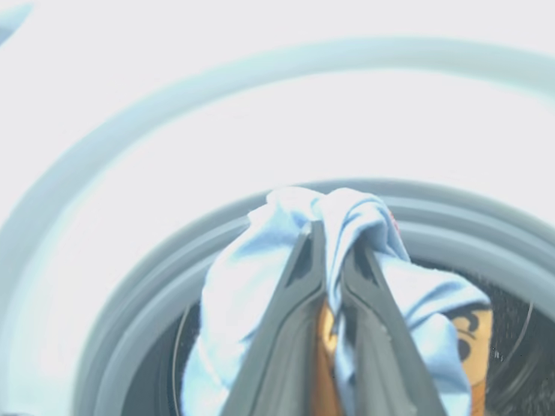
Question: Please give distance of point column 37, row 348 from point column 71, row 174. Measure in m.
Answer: 0.105 metres.

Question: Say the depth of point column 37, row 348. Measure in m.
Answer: 0.227 metres.

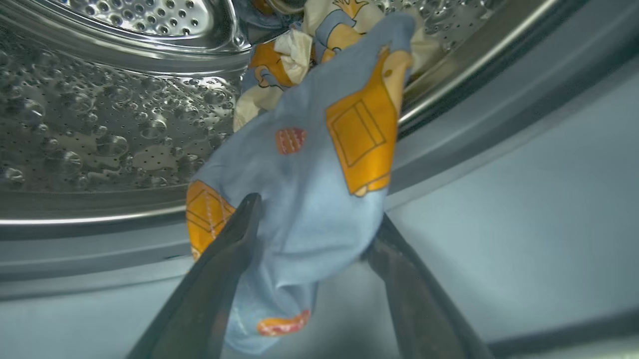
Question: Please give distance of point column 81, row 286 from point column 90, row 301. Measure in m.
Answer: 0.008 metres.

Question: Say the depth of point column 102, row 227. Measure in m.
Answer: 0.120 metres.

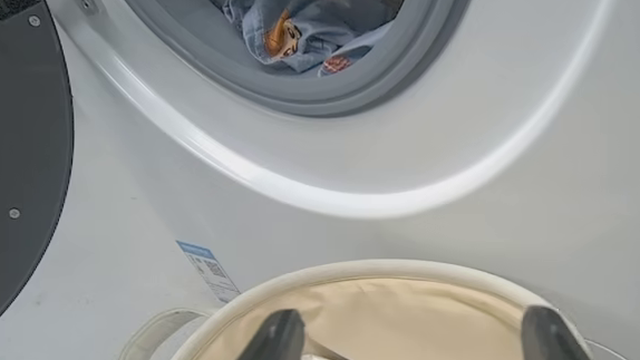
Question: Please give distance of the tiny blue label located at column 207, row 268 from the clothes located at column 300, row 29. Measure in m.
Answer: 0.350 metres.

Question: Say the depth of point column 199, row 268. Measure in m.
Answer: 0.722 metres.

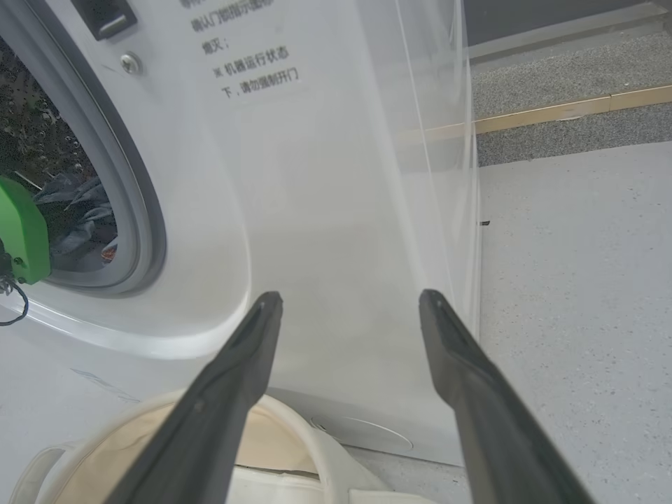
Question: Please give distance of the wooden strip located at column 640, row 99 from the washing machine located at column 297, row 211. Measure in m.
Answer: 0.815 metres.

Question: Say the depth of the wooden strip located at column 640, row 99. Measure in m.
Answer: 0.620 metres.

